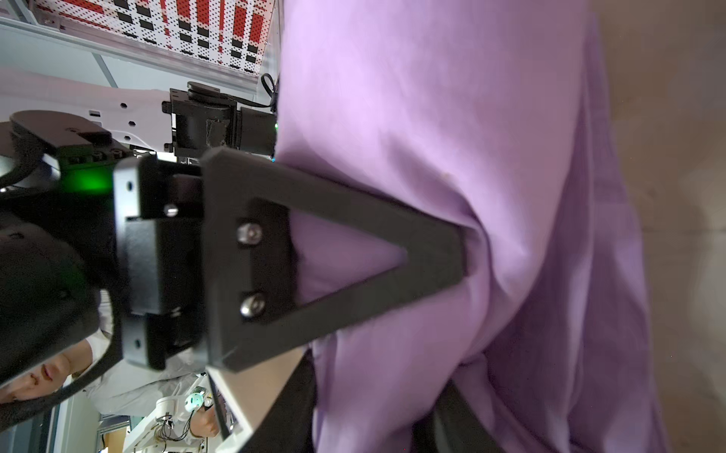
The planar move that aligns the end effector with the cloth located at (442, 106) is 1.5 cm right and 8.5 cm up.
